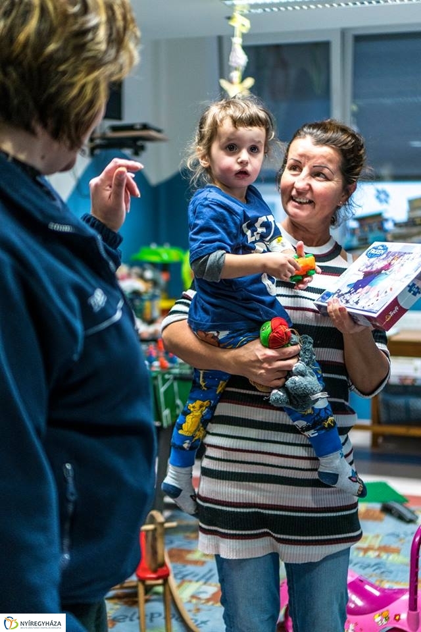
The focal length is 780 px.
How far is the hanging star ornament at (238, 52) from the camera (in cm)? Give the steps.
Edge pixels: (235, 5), (242, 95)
Physical span: about 34.0 cm
Span in pixels = sqrt((242 - 235)^2 + (95 - 5)^2) = 90 px
Distance = focal length * physical span / span in pixels = 780 * 34.0 / 90 = 294.7 cm
